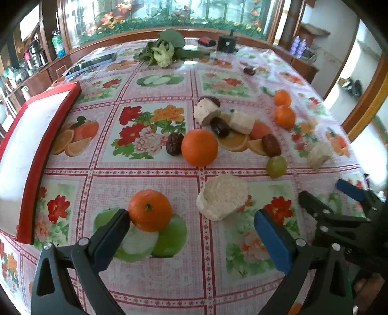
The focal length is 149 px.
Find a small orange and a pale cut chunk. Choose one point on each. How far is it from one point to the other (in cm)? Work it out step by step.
Small orange: at (150, 210), depth ≈ 9.9 cm
Pale cut chunk: at (222, 200), depth ≈ 10.6 cm
Offset across the image ≈ 5.2 cm
Depth offset = 10.6 − 9.9 = 0.7 cm
Total distance = √(offset across the image² + depth offset²) = √(5.2² + 0.7²) = 5.2 cm
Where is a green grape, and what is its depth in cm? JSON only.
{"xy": [276, 167], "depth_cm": 13.8}
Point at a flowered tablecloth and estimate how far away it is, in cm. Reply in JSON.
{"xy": [155, 266], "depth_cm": 10.0}
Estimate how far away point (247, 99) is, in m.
0.22
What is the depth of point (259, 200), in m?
0.14
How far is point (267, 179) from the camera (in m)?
0.15
